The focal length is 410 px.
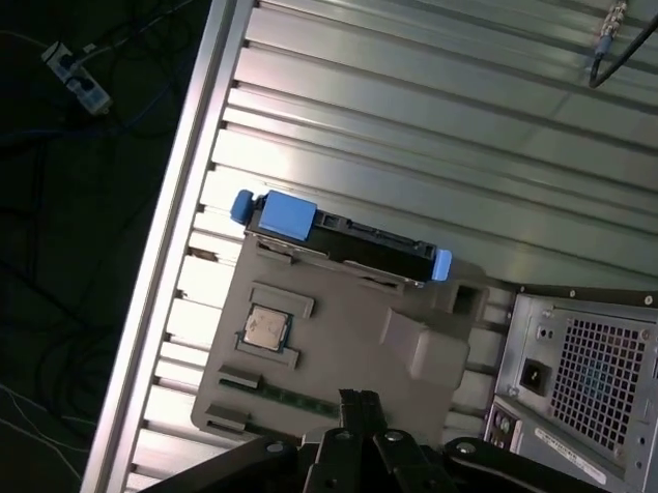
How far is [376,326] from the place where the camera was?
14.34 inches

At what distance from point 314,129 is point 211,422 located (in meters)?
0.27

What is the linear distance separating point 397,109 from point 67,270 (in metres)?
1.13

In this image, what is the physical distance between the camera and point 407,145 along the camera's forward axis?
382 millimetres

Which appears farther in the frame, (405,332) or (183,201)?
(183,201)

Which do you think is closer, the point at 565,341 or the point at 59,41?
the point at 565,341

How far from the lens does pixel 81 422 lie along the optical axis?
115.5cm

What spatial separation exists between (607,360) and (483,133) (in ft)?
0.72

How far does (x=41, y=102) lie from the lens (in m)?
1.17

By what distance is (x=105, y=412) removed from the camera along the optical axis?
1.173 feet

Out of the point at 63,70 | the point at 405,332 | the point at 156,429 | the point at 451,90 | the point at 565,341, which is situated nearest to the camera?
the point at 405,332

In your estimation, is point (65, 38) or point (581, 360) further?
point (65, 38)

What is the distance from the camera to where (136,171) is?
1178 millimetres

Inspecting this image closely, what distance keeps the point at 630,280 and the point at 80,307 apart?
1265mm

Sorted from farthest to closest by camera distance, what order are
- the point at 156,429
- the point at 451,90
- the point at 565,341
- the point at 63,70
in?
the point at 63,70 → the point at 451,90 → the point at 156,429 → the point at 565,341

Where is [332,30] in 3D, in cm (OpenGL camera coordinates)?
(0.3, 20.2, -38.5)

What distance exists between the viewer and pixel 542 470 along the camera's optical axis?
9.5cm

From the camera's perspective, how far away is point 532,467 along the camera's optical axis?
96mm

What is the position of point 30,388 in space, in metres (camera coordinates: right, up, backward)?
(-0.852, -0.407, -1.150)

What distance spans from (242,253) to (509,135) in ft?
0.89

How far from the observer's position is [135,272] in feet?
3.82

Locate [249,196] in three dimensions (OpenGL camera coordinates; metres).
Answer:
(-0.040, 0.025, -0.208)

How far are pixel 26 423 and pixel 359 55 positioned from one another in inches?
53.65
